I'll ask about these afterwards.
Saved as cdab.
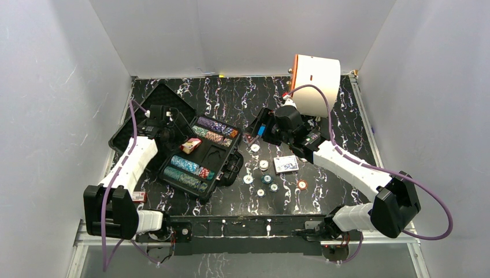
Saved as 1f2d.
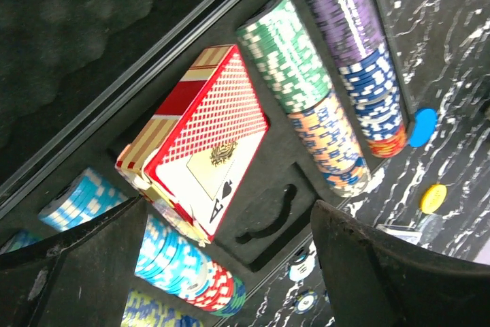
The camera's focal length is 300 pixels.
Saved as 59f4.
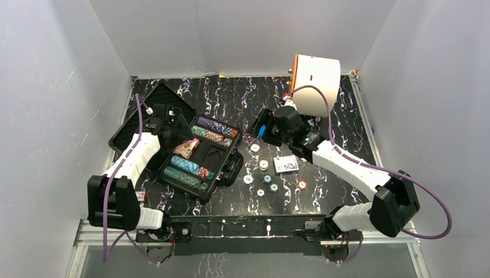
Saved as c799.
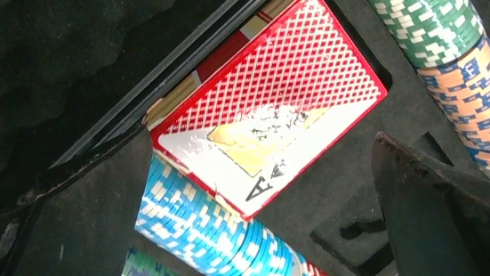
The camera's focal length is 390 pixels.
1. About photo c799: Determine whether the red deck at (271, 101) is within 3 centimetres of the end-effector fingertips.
Yes.
